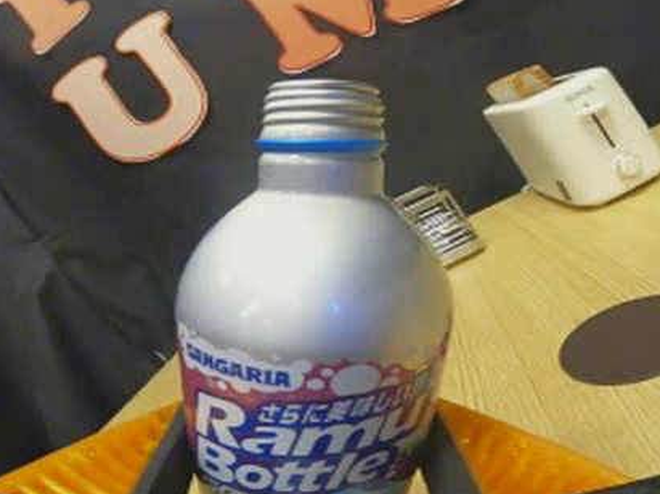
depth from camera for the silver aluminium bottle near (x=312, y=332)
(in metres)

0.102 m.

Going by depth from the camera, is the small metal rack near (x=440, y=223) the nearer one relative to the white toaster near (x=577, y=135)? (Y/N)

N.

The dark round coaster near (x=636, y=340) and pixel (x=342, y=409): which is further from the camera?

The dark round coaster near (x=636, y=340).

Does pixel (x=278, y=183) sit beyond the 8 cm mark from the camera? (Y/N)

Y.

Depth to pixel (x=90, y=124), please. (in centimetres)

97.3 cm.

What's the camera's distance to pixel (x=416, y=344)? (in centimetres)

11.1 cm.

